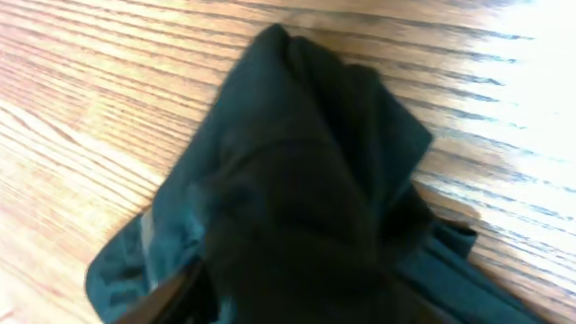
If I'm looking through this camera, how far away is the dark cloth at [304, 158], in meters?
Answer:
0.094m
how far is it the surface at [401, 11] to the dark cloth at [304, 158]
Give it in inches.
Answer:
2.3in
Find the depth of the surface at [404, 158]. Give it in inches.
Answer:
4.2in
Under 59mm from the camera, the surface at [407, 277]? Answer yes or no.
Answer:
no
